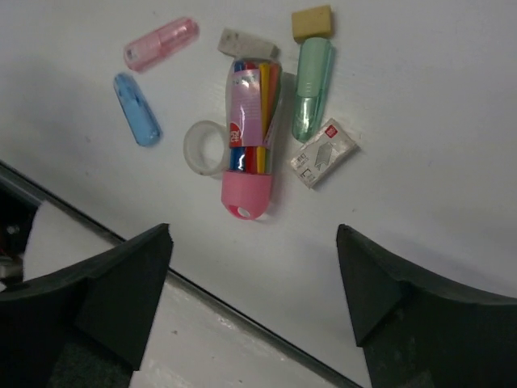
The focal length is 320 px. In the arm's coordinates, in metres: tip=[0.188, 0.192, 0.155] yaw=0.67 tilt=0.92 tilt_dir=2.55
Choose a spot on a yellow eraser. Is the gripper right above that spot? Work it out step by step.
Yellow eraser: at (313, 22)
Spot straight below the gripper: (319, 212)
Error right in the image ≈ -0.001 m
Error up in the image ≈ 0.159 m
Image right, in the arm's axes = (cos(yaw), sin(yaw)) = (cos(0.67), sin(0.67)) = (0.784, 0.621)
Image up, in the arm's axes = (-sin(yaw), cos(yaw)) = (-0.621, 0.784)
Move = error right × image right + error up × image up = -0.001 × (0.784, 0.621) + 0.159 × (-0.621, 0.784) = (-0.100, 0.124) m
Goal = tip + move = (0.188, 0.192) + (-0.100, 0.124) = (0.088, 0.316) m
Distance to move = √((-0.100)² + 0.124²) = 0.159 m
Lined up (within 0.02 m)? 0.159 ≥ 0.02, so no
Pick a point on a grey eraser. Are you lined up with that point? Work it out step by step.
Grey eraser: at (236, 44)
Spot straight below the gripper: (319, 212)
Error right in the image ≈ -0.073 m
Error up in the image ≈ 0.154 m
Image right, in the arm's axes = (cos(yaw), sin(yaw)) = (cos(0.67), sin(0.67)) = (0.784, 0.621)
Image up, in the arm's axes = (-sin(yaw), cos(yaw)) = (-0.621, 0.784)
Move = error right × image right + error up × image up = -0.073 × (0.784, 0.621) + 0.154 × (-0.621, 0.784) = (-0.153, 0.075) m
Goal = tip + move = (0.188, 0.192) + (-0.153, 0.075) = (0.035, 0.267) m
Distance to move = √((-0.153)² + 0.075²) = 0.170 m
Lined up (within 0.02 m)? 0.170 ≥ 0.02, so no
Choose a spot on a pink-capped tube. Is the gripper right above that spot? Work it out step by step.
Pink-capped tube: at (160, 44)
Spot straight below the gripper: (319, 212)
Error right in the image ≈ -0.155 m
Error up in the image ≈ 0.165 m
Image right, in the arm's axes = (cos(yaw), sin(yaw)) = (cos(0.67), sin(0.67)) = (0.784, 0.621)
Image up, in the arm's axes = (-sin(yaw), cos(yaw)) = (-0.621, 0.784)
Move = error right × image right + error up × image up = -0.155 × (0.784, 0.621) + 0.165 × (-0.621, 0.784) = (-0.224, 0.033) m
Goal = tip + move = (0.188, 0.192) + (-0.224, 0.033) = (-0.036, 0.225) m
Distance to move = √((-0.224)² + 0.033²) = 0.226 m
Lined up (within 0.02 m)? 0.226 ≥ 0.02, so no
